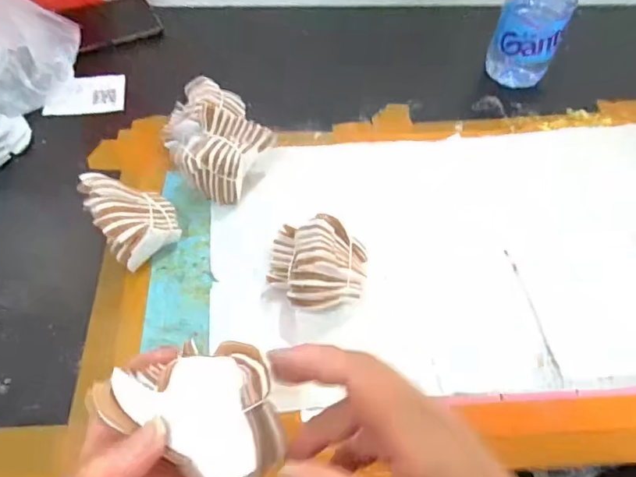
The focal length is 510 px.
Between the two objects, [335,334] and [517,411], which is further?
[335,334]

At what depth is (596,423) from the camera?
34.9cm

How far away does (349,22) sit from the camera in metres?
0.647

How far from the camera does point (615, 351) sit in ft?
1.330

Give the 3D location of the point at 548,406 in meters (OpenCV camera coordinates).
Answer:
(0.162, 0.119, 0.351)

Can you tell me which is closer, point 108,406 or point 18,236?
point 108,406

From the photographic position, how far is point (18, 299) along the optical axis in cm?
40.8

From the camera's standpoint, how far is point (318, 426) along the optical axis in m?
0.265

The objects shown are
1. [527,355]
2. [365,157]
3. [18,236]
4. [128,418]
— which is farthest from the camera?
[365,157]

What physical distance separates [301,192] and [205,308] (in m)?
0.153

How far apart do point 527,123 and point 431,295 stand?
256mm

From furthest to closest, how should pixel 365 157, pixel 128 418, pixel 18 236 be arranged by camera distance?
pixel 365 157 → pixel 18 236 → pixel 128 418

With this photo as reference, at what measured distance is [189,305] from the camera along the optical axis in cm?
40.5

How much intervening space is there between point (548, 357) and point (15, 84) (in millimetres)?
555

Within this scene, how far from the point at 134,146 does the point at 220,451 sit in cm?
38.0

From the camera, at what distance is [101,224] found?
373 mm

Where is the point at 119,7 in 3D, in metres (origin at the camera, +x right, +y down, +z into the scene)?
(-0.250, -0.288, 0.651)

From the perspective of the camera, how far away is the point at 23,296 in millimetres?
410

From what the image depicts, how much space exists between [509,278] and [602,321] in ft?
0.278

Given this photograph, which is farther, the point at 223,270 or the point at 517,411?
the point at 223,270

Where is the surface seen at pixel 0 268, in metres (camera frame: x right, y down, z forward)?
(-0.268, 0.026, 0.426)

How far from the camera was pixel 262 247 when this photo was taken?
1.436ft

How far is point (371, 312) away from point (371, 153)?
0.190 meters
